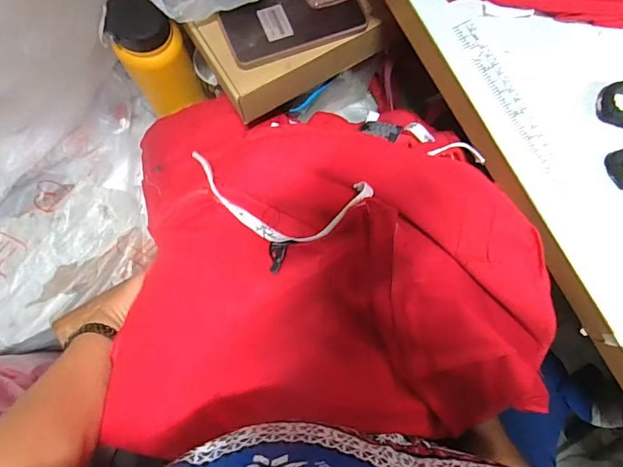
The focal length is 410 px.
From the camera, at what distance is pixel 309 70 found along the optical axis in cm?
51.2

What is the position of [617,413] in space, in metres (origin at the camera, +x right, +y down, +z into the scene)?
(0.409, 0.241, 0.505)

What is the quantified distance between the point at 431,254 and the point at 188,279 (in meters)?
0.224

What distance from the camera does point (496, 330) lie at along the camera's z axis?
344 mm

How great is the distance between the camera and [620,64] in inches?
14.54

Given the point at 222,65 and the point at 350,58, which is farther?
the point at 350,58

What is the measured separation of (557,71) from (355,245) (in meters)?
0.266

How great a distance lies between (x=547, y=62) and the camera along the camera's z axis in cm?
37.5

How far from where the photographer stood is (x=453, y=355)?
350mm

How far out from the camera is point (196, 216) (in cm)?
39.8

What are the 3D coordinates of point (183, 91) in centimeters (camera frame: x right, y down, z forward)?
(-18.9, -21.2, 64.2)

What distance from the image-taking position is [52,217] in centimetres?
69.6

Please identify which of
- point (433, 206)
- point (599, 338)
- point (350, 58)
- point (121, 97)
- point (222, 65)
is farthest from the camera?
point (121, 97)

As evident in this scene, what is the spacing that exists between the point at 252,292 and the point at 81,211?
1.538 ft

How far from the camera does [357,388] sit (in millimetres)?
344

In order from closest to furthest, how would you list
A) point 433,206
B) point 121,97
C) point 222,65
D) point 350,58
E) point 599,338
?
1. point 433,206
2. point 599,338
3. point 222,65
4. point 350,58
5. point 121,97

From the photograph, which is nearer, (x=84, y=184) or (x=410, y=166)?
(x=410, y=166)

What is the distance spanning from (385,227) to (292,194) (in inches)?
3.49

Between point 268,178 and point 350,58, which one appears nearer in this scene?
point 268,178

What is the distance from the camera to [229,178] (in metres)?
0.385

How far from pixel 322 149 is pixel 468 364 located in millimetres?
230

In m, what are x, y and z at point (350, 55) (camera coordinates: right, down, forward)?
(0.053, -0.228, 0.527)

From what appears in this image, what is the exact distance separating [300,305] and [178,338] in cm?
12.0
